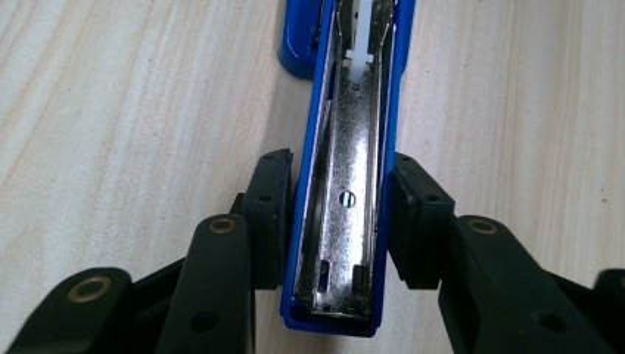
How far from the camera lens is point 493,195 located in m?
0.128

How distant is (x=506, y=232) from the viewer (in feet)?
0.225

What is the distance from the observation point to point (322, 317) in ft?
0.261

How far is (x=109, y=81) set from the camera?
0.114 metres

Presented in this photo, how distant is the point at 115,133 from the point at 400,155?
96 mm

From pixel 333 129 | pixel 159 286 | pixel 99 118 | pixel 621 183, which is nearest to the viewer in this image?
pixel 159 286

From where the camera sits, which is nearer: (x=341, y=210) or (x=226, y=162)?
(x=341, y=210)

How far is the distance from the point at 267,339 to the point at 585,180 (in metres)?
0.146

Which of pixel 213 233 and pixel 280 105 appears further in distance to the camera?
pixel 280 105

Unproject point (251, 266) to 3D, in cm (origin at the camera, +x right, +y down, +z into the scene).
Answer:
(-1.3, 1.9, 6.7)

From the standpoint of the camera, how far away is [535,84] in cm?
14.2

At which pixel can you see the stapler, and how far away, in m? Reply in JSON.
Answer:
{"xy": [347, 244], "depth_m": 0.082}

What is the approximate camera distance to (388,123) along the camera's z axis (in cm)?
8.6

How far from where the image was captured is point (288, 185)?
0.092 metres

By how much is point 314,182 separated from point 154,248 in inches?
2.42

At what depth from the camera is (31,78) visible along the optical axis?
0.110m

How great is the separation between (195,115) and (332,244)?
0.071 m

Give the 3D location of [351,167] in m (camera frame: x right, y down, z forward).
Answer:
(0.010, -0.003, 0.086)
